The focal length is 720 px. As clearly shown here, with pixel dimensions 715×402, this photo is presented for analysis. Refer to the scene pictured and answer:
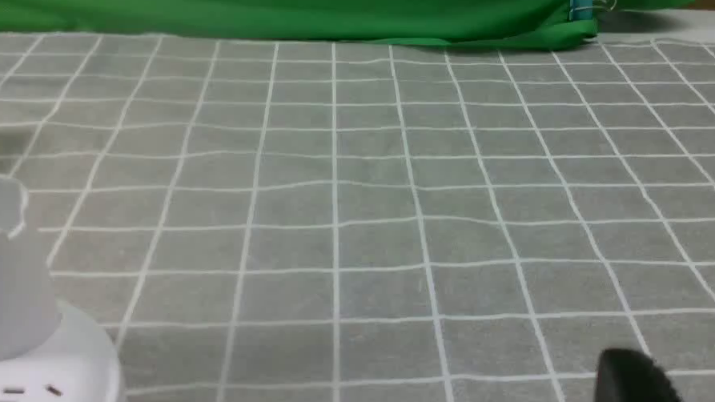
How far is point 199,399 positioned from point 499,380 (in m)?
0.127

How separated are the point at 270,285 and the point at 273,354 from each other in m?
0.048

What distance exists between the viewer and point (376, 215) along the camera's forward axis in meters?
0.417

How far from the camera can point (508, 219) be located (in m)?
0.414

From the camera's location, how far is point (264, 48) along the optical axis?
618 mm

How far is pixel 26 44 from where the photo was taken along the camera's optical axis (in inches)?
24.23

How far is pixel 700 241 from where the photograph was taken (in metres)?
0.396

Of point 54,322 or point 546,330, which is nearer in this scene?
point 54,322

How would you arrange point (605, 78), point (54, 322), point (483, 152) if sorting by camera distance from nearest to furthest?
point (54, 322), point (483, 152), point (605, 78)

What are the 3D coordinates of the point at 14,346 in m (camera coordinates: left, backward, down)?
(0.127, -0.286, 0.054)

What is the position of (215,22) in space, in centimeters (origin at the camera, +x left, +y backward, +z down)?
(11.9, -63.4, -15.2)

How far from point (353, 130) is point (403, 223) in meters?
0.112

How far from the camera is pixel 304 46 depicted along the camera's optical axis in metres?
0.623

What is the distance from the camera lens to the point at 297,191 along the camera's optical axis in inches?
17.26

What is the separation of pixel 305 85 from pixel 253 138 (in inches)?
3.53

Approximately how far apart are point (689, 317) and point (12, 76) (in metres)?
0.494

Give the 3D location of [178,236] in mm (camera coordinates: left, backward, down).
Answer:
(96, -402, 19)

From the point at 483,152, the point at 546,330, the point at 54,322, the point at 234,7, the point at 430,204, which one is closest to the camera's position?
the point at 54,322

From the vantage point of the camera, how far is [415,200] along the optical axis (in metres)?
0.430

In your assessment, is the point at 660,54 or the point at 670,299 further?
the point at 660,54

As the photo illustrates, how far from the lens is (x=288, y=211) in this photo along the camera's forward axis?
422 mm

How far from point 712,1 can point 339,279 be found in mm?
566

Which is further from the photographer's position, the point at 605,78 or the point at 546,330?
the point at 605,78
